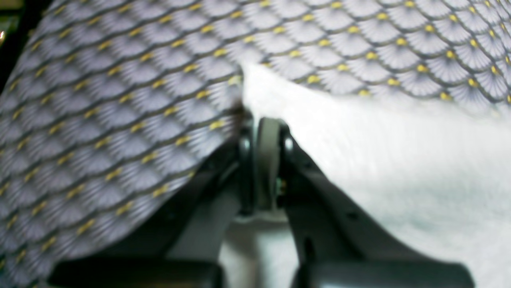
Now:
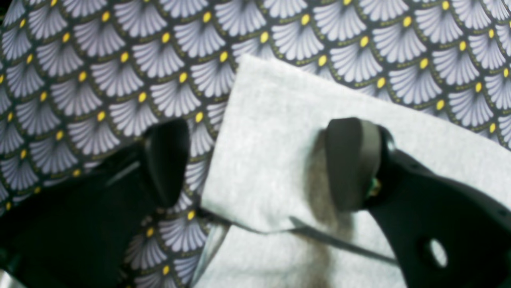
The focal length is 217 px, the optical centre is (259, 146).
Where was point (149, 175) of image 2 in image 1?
on the gripper
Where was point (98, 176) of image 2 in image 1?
on the gripper
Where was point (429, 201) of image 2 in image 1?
on the gripper
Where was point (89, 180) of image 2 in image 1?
on the gripper
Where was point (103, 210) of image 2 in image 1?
on the gripper
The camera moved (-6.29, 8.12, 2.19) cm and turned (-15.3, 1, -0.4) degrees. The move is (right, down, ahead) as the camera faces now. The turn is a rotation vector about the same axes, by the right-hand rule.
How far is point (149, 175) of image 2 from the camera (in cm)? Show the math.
Same point in image 1: it moves with the camera, so can't triangulate
Depth: about 7.6 cm
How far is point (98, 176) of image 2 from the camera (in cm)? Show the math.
Same point in image 1: it moves with the camera, so can't triangulate
Depth: about 6.3 cm
